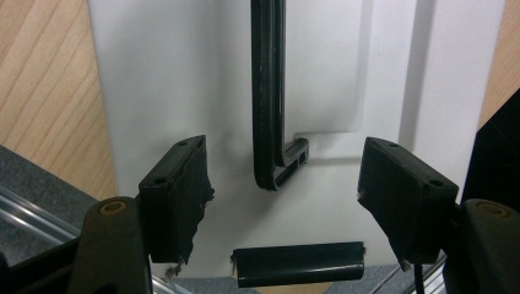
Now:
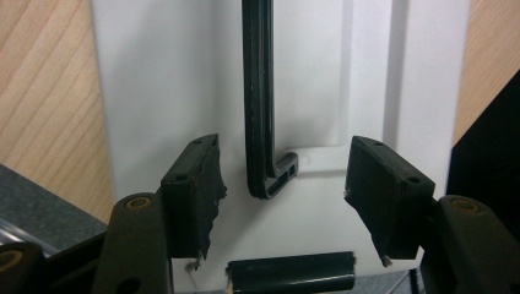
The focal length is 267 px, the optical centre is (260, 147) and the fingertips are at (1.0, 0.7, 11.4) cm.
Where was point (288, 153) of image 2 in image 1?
[298, 138]
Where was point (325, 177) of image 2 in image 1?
[338, 164]
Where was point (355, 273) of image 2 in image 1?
[364, 263]
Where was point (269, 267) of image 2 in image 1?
[275, 256]
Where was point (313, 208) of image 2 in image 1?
[324, 197]
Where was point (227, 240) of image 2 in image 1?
[233, 229]
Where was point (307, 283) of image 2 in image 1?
[314, 272]
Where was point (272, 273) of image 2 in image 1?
[279, 262]
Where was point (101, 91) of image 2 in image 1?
[98, 73]
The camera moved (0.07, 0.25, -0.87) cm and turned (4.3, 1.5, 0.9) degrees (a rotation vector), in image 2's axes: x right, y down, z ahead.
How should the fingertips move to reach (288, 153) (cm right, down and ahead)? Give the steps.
Match in image 1: (298, 138)
Lens distortion: small
Without the rotation = (298, 138) rotated by (-4.3, -1.5, -0.9) degrees = (291, 158)
Disparity in y = 158 − 153 = 5 px, too small to triangulate
Estimated depth ≈ 14.2 cm
Right of the camera = (x − centre x) × depth ÷ focal length = (288 − 260) × 14.2 ÷ 267 = 1.5 cm
Down from the camera = (y − centre y) × depth ÷ focal length = (153 − 147) × 14.2 ÷ 267 = 0.3 cm
Offset = (right, down, depth) − fingertips = (1.5, 0.3, 14.2) − (1.0, 0.7, 11.4) = (0.5, -0.4, 2.8) cm
Between the fingers? no
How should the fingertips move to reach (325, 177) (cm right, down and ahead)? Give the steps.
Match in image 1: (338, 164)
Lens distortion: small
Without the rotation = (338, 164) rotated by (-4.3, -1.5, -0.9) degrees = (331, 183)
Disparity in x = 331 − 325 = 6 px, too small to triangulate
Estimated depth ≈ 14.6 cm
Right of the camera = (x − centre x) × depth ÷ focal length = (325 − 260) × 14.6 ÷ 267 = 3.6 cm
Down from the camera = (y − centre y) × depth ÷ focal length = (177 − 147) × 14.6 ÷ 267 = 1.6 cm
Offset = (right, down, depth) − fingertips = (3.6, 1.6, 14.6) − (1.0, 0.7, 11.4) = (2.6, 0.9, 3.2) cm
Between the fingers? no
